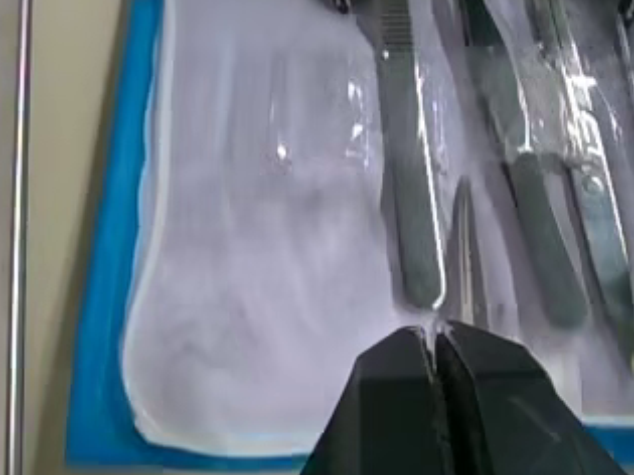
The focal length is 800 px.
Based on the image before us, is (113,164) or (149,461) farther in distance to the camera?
(113,164)

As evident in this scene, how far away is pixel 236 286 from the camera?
0.18 m

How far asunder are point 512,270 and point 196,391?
7.6 cm

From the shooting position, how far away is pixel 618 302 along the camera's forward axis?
0.18 m

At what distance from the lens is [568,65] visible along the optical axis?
20.3 centimetres

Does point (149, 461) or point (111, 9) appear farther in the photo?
point (111, 9)

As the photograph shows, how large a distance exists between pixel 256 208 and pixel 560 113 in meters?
0.08

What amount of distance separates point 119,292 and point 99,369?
20 millimetres

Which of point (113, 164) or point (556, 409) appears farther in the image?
point (113, 164)

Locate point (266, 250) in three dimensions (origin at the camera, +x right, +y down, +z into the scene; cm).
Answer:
(-1.1, 0.3, 18.6)

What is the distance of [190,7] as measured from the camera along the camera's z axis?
0.21 metres

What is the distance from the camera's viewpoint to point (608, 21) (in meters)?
0.21

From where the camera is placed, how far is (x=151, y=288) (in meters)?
0.18

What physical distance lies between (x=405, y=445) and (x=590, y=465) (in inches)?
0.63

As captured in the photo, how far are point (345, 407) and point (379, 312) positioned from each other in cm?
10.1

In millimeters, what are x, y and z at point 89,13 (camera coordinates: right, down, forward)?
(-62, -61, 223)

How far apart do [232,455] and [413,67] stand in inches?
4.16

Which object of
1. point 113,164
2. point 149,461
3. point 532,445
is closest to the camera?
point 532,445

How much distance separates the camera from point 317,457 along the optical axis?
0.235ft

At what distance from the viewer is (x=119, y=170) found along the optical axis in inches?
7.57

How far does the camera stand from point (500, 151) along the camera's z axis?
19.4 cm

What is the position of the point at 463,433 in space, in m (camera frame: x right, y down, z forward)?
(0.014, 0.018, 0.073)

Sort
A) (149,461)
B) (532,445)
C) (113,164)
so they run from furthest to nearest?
(113,164), (149,461), (532,445)
